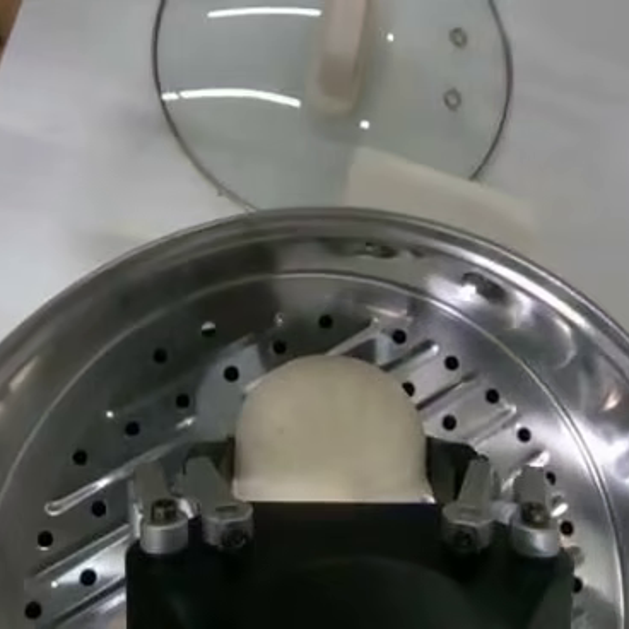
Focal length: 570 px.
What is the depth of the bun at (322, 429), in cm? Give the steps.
Real size ≈ 7.7 cm
Edge pixels: (236, 429), (423, 429)
Size in the image = 423 - 236 = 187 px
Depth = focal length * real size / size in the image = 570 * 7.7 / 187 = 23.5 cm
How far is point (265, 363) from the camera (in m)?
0.27
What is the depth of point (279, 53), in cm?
44.1
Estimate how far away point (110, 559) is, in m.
0.23
